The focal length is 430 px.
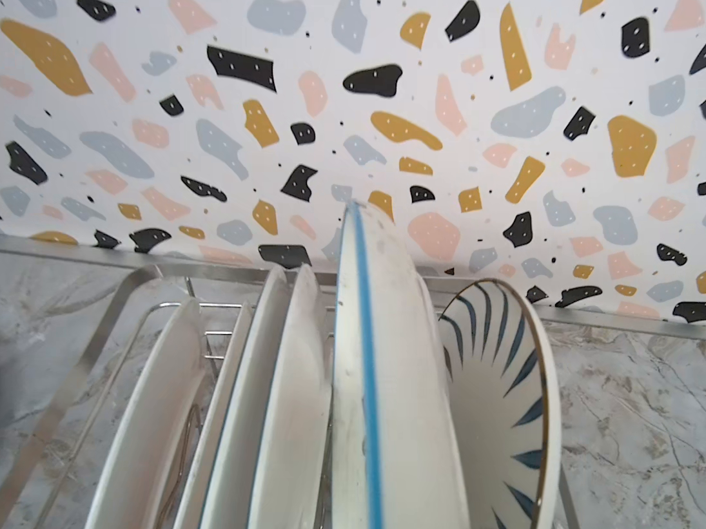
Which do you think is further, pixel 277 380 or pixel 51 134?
pixel 51 134

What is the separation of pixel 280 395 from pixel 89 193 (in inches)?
17.54

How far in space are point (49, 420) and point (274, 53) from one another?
0.334m

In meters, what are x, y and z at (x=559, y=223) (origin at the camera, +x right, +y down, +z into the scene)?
(0.219, -0.041, 0.428)

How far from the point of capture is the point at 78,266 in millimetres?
538

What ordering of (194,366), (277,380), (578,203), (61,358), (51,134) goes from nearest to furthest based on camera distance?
(277,380)
(194,366)
(578,203)
(61,358)
(51,134)

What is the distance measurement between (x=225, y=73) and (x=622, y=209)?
0.385 m

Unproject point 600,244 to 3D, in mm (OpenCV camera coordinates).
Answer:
(270, -21, 430)

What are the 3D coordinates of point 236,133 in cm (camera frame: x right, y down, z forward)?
(-10.1, -11.1, 45.1)

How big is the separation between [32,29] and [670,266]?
2.047 ft

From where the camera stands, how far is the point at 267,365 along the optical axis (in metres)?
0.198

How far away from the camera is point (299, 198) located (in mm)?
483

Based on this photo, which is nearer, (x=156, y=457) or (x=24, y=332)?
(x=156, y=457)

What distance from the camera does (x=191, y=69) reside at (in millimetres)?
420

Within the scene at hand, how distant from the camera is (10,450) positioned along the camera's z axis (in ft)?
1.303

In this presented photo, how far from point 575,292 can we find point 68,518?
0.509 metres

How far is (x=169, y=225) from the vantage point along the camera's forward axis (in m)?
0.544

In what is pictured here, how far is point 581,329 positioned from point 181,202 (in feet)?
1.492

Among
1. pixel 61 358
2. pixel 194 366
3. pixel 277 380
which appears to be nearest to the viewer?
pixel 277 380

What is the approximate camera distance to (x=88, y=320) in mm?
485

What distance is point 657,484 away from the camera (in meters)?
0.323

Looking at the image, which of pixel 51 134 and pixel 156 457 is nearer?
pixel 156 457

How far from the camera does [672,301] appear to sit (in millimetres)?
453
